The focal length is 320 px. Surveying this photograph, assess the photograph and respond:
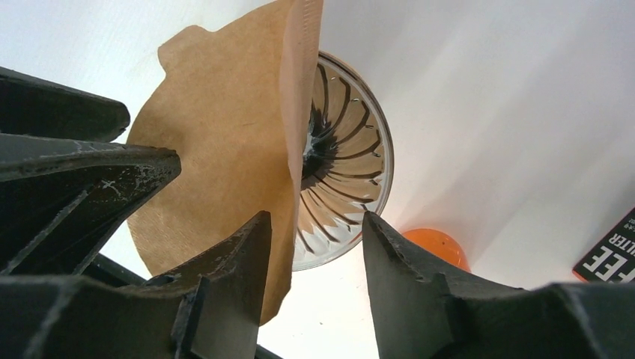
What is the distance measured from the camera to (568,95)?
28.6 centimetres

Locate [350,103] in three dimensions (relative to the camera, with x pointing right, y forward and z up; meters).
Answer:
(0.014, 0.150, 0.035)

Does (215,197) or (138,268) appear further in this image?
(138,268)

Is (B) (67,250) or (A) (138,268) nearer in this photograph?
(B) (67,250)

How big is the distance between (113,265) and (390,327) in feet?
1.234

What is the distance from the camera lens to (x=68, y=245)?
100mm

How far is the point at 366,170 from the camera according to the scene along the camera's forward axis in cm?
16.1

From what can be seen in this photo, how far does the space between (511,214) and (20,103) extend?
364 mm

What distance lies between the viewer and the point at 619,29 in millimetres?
270

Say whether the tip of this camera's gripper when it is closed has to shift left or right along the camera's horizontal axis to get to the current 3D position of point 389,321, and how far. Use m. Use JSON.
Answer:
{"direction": "right", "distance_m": 0.022}

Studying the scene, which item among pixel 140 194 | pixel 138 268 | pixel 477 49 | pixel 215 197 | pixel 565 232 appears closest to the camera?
pixel 140 194

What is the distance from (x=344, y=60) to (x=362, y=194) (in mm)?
168

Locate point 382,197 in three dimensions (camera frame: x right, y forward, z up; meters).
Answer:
(0.030, 0.154, -0.008)

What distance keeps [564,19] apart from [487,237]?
0.206 metres

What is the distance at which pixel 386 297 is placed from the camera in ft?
0.316

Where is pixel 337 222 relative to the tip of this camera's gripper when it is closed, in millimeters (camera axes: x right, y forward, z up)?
(11, 20, -6)

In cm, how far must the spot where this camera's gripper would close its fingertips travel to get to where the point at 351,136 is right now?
4.5

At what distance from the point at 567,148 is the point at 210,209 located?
0.323 m

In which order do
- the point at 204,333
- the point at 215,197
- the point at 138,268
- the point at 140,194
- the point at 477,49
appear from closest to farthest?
the point at 204,333 → the point at 140,194 → the point at 215,197 → the point at 477,49 → the point at 138,268

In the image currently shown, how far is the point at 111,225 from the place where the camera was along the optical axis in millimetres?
109

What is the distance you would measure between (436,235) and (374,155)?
20.7 centimetres

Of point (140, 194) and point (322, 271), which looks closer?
point (140, 194)

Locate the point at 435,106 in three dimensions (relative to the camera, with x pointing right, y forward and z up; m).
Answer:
(0.105, 0.295, 0.067)

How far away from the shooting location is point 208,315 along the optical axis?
0.063 metres

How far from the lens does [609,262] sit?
300 millimetres

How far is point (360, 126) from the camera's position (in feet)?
0.505

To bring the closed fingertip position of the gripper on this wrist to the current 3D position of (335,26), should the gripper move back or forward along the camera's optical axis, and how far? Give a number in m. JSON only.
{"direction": "forward", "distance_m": 0.131}
